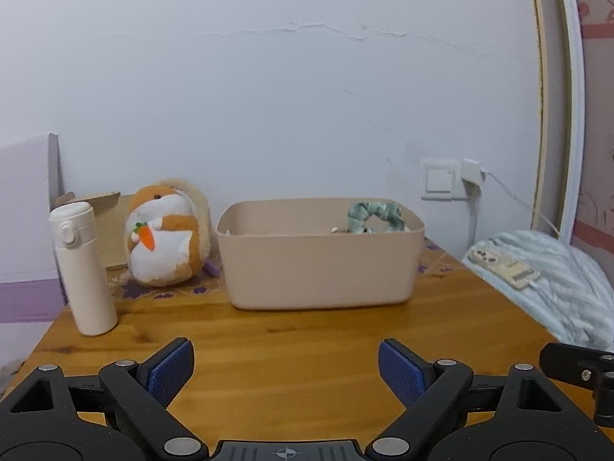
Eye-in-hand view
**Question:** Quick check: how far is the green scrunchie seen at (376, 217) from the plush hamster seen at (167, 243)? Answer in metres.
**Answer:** 0.315 m

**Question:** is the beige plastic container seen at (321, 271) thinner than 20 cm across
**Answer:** nope

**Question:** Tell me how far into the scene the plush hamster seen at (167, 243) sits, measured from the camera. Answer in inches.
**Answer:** 20.8 in

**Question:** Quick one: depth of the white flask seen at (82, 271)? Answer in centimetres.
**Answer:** 40.3 cm

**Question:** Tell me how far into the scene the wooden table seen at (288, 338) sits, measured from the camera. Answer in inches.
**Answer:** 17.3 in

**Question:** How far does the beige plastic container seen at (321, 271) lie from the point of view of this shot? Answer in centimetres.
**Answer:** 45.9 cm

